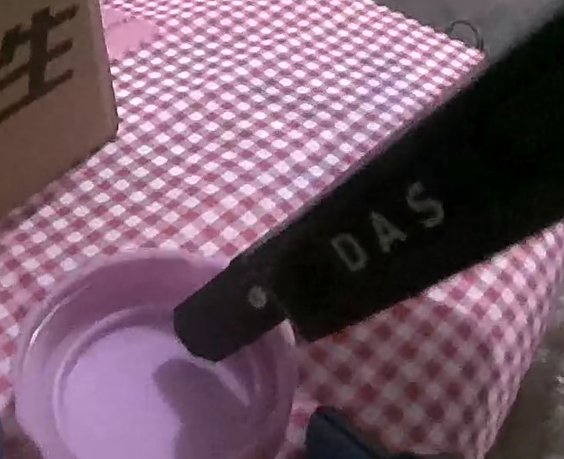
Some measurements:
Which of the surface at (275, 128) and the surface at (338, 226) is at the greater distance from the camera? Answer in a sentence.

I'd go with the surface at (275, 128).

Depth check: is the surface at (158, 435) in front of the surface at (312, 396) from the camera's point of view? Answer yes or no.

yes

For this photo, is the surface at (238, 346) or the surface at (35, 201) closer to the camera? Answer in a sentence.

That would be the surface at (238, 346).

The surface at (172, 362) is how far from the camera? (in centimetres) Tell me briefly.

Somewhere near 15.8 centimeters.

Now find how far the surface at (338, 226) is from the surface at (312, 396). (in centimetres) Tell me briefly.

Around 8.9 centimeters, point to point.

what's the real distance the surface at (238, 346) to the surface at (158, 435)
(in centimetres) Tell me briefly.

~3.0 centimeters

